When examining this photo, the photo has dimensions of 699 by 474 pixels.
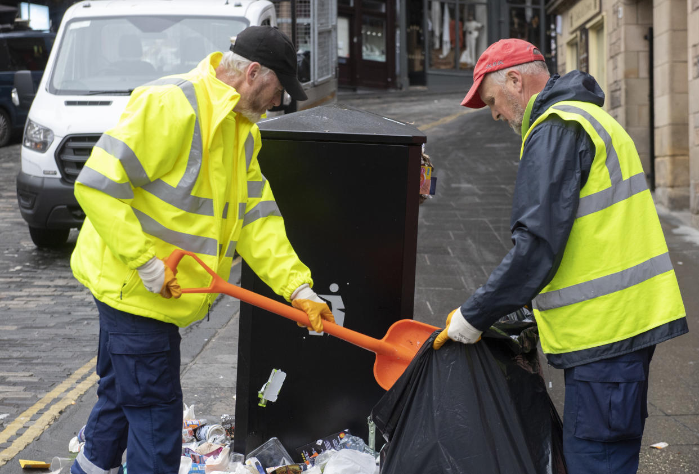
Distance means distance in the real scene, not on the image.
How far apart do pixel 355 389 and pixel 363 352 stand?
160 millimetres

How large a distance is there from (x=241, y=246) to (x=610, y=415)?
1.39 metres

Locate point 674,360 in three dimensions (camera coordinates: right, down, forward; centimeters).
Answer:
(184, 70, 434)

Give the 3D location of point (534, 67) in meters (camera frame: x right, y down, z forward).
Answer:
(0.57, -0.52, 2.36)

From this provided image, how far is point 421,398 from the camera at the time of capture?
236 centimetres

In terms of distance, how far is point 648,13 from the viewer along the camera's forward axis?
1041 centimetres

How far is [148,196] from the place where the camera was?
2395 mm

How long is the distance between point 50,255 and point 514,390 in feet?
19.1

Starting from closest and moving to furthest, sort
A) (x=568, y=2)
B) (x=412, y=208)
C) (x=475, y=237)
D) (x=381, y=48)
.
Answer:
(x=412, y=208) → (x=475, y=237) → (x=568, y=2) → (x=381, y=48)

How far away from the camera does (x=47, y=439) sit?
3.42 meters

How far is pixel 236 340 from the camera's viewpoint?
4.80 m

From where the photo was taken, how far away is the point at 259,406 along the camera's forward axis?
310 cm

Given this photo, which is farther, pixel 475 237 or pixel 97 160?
pixel 475 237

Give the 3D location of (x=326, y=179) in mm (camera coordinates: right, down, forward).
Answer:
(-88, -223, 2957)

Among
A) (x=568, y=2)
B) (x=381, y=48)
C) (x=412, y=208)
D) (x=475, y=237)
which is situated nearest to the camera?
(x=412, y=208)

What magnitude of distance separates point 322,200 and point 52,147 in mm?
4393

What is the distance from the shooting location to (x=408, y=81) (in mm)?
23219

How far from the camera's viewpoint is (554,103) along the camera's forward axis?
87.0 inches

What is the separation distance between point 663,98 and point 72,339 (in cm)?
722

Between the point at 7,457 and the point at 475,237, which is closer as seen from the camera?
the point at 7,457

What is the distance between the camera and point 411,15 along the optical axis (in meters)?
23.1

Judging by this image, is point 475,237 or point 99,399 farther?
point 475,237

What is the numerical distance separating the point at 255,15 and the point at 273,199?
193 inches
